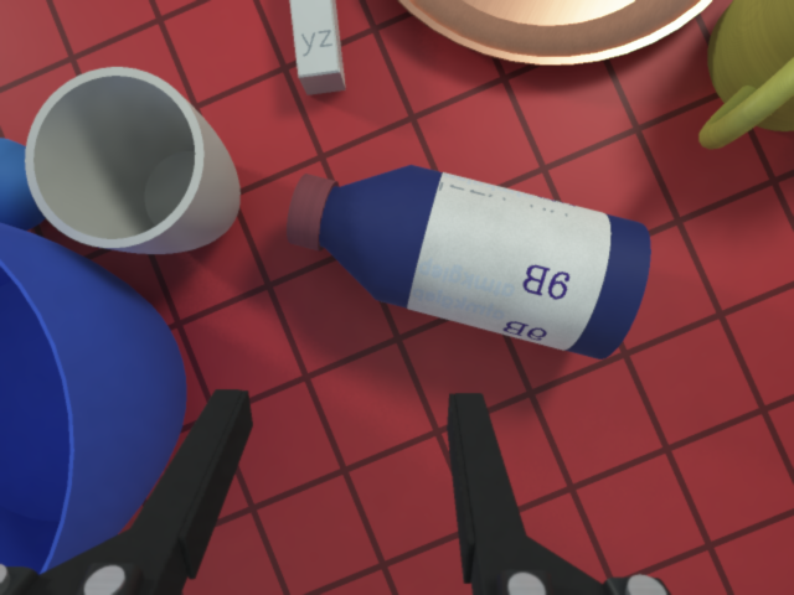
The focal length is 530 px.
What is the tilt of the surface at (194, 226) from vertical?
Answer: about 2 degrees
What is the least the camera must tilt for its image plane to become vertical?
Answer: about 87 degrees
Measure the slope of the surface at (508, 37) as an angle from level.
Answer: about 17 degrees
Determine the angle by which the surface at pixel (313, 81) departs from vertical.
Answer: about 1 degree
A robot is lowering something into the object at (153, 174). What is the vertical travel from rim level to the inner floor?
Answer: about 6 cm
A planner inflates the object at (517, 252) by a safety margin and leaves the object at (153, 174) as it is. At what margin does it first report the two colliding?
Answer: about 3 cm
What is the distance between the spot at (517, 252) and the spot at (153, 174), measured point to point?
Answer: about 17 cm
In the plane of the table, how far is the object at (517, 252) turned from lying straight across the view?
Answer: about 15 degrees
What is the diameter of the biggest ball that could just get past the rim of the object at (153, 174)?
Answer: about 6 cm
